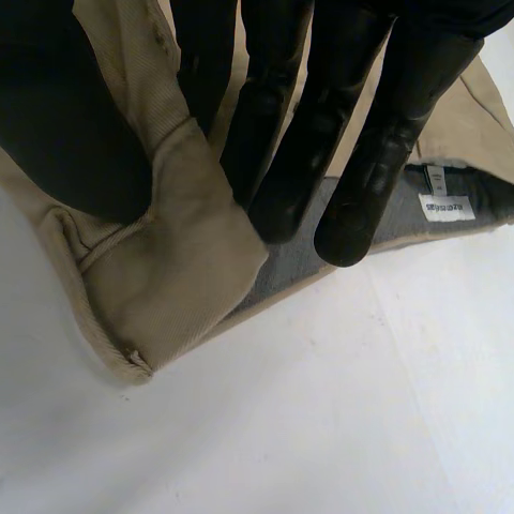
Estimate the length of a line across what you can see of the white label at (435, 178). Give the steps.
True span ≈ 1.8 cm
Opposite edges: (434, 166), (438, 195)
Apparent span = √((438 - 434)² + (195 - 166)²) = 29 px
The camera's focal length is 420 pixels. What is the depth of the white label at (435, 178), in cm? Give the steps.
Depth = focal length × true span / apparent span = 420 × 1.8 / 29 = 26.1 cm
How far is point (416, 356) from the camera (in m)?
0.215
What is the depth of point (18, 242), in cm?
13.5
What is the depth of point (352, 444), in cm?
18.0
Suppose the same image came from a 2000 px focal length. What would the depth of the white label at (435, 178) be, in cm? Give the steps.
Depth = focal length × true span / apparent span = 2000 × 1.8 / 29 = 124.1 cm
